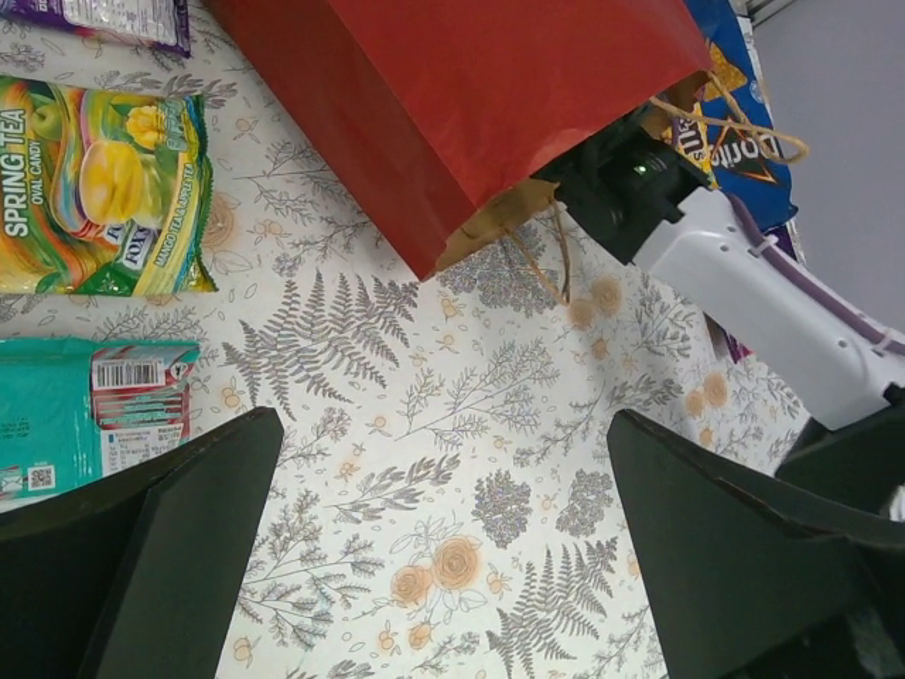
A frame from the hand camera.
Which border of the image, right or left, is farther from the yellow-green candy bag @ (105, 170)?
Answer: right
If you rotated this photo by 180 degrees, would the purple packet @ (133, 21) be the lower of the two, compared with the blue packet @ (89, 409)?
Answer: yes
